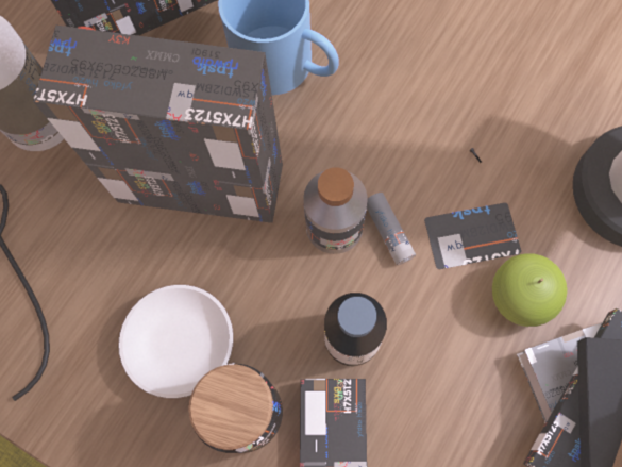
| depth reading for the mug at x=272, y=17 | 737 millimetres |
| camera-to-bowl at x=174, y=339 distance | 655 millimetres |
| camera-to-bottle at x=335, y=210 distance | 591 millimetres |
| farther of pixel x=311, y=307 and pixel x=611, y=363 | pixel x=311, y=307 |
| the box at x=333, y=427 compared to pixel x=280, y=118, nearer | the box at x=333, y=427 |
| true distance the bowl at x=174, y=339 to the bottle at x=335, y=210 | 198 millimetres |
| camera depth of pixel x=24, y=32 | 760 millimetres |
